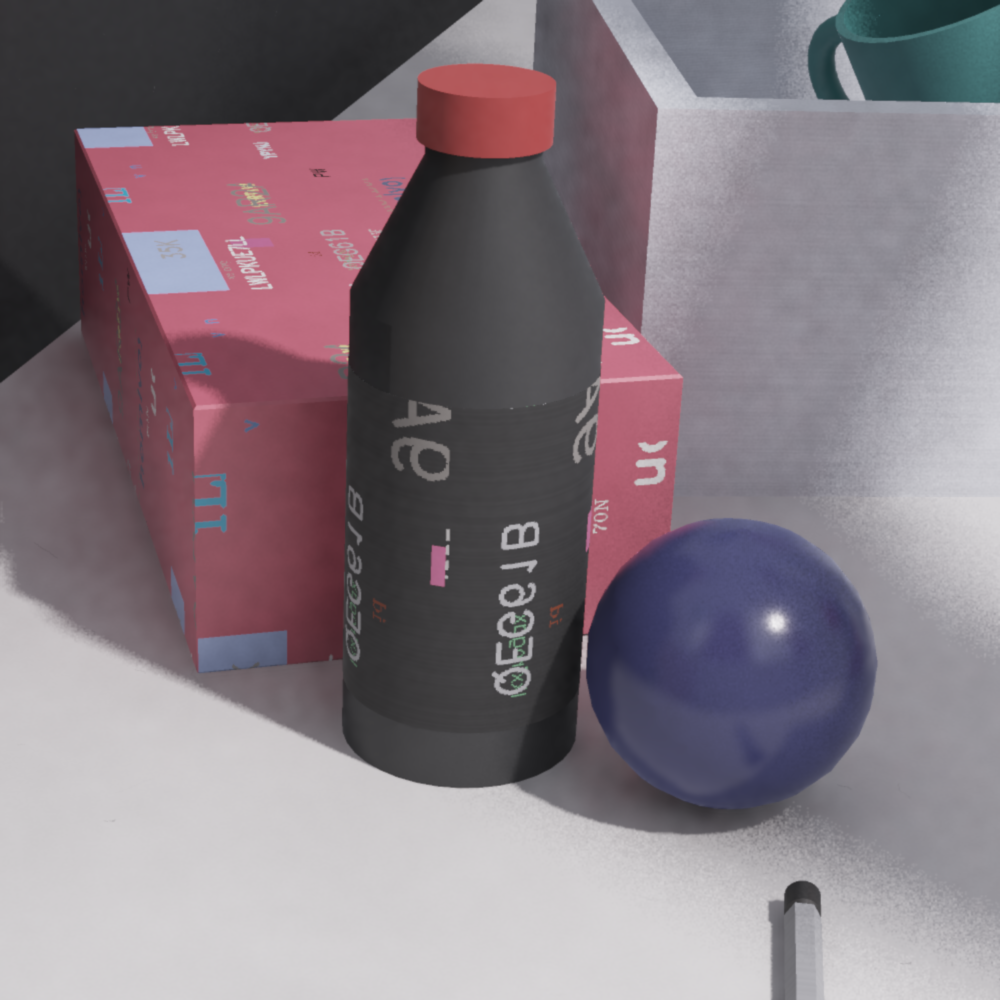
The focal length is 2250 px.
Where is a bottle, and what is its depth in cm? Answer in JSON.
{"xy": [470, 449], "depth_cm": 49.1}
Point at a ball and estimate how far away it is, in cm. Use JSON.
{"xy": [731, 663], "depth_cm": 48.5}
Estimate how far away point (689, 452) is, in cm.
67.9
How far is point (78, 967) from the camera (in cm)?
45.8
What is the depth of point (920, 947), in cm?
47.7
